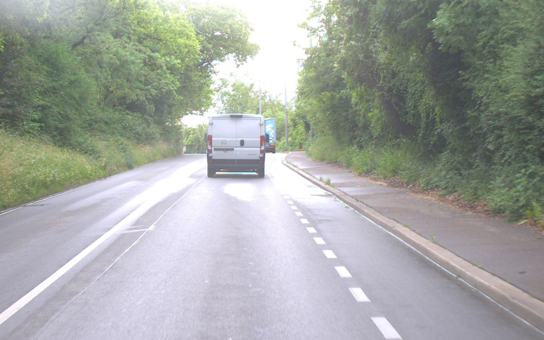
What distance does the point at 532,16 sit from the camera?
20190 mm

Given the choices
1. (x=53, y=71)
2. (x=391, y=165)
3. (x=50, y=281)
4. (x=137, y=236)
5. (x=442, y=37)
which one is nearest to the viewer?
(x=50, y=281)

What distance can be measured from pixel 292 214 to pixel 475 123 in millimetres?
4573

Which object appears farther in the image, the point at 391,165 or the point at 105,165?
the point at 105,165

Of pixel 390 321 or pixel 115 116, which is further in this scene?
pixel 115 116

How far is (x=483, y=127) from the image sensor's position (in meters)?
24.1

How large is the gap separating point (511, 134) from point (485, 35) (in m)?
2.14

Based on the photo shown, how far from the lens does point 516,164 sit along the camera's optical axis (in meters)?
22.1

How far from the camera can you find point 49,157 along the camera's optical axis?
39.5 metres

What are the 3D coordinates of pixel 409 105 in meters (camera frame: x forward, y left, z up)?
(32.91, -3.67, 1.71)

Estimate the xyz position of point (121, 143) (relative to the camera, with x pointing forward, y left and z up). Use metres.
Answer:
(61.31, 7.51, 1.32)

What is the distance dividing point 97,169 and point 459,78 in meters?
21.9

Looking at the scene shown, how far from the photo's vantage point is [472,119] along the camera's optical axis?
25.7m

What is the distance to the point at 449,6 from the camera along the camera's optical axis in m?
22.5

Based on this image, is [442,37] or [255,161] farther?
[255,161]

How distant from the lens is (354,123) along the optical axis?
5413cm

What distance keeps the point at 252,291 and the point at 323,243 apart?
5.46 meters

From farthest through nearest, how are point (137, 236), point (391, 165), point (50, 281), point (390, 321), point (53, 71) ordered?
point (53, 71)
point (391, 165)
point (137, 236)
point (50, 281)
point (390, 321)

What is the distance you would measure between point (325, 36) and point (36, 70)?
11419 mm

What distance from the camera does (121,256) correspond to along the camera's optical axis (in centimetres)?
1557

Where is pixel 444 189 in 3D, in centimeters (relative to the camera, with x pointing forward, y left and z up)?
(2814, -393, -43)

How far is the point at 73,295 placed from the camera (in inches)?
466

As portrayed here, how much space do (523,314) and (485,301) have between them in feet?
3.66
